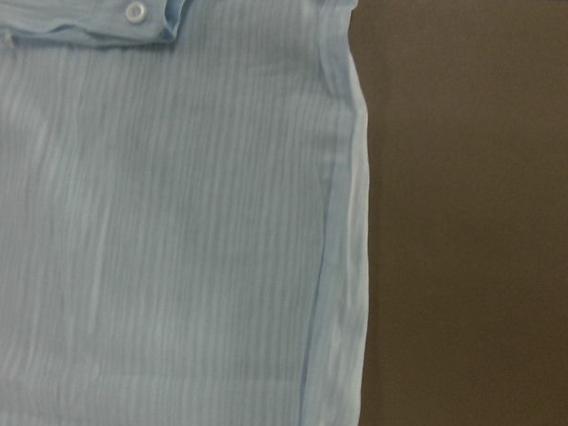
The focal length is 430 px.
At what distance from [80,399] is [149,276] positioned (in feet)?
0.25

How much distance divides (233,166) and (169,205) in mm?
41

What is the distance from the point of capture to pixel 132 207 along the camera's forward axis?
23.7cm

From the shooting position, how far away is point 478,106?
22.9 cm

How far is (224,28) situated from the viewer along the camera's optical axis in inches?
9.49

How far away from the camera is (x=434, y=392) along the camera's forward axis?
22.0cm

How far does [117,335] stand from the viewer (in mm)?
233

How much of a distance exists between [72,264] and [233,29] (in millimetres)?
158

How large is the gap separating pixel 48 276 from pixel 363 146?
0.19m

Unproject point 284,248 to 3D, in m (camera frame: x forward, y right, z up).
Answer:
(0.230, 0.000, -0.019)

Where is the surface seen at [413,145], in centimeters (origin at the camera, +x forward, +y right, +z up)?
(23.0, 6.9, 3.6)

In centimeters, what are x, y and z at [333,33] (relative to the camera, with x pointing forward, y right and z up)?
(22.8, 2.6, 9.5)

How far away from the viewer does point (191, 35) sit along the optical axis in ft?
0.80

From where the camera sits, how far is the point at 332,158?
230mm

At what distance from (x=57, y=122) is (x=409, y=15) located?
0.672ft

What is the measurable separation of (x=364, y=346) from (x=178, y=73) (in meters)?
0.18

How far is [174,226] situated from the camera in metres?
0.23

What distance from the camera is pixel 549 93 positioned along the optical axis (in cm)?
22.7
